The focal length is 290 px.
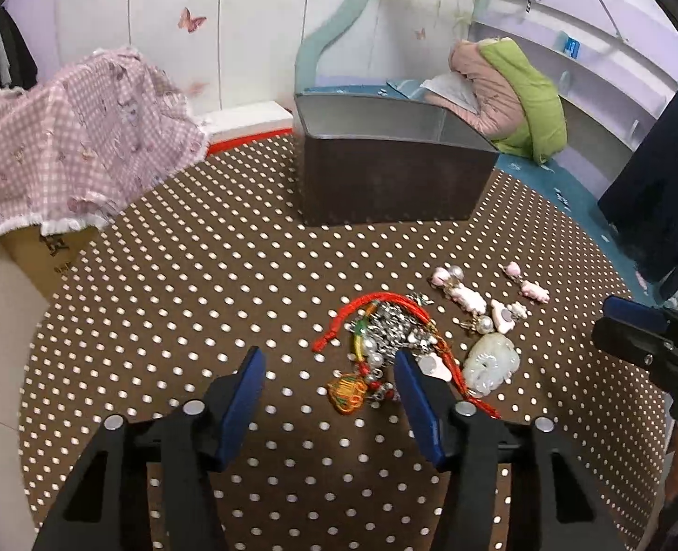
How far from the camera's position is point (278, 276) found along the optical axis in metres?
0.167

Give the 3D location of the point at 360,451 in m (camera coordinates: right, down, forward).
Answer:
(0.010, 0.079, 0.111)

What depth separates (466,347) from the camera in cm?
15.0

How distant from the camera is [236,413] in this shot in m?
0.072

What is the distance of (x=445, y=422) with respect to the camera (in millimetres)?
70

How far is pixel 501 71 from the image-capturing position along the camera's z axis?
33.69 inches

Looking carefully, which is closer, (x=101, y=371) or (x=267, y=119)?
(x=101, y=371)

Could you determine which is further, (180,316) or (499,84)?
(499,84)

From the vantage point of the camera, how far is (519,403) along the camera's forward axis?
0.422 ft

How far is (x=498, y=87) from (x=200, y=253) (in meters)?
1.320

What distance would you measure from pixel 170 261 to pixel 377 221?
0.482ft

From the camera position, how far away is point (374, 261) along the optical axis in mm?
182

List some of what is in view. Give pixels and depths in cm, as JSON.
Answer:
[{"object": "brown polka-dot tablecloth", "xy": [189, 283], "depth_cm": 15.6}, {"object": "pale jade pendant", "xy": [491, 362], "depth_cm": 13.6}]

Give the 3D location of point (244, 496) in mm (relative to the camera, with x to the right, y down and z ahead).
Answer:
(-40, 96, 91)

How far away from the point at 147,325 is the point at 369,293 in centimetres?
13.4

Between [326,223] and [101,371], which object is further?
[326,223]

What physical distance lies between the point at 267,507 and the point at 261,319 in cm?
9.7

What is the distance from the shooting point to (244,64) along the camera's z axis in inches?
39.41
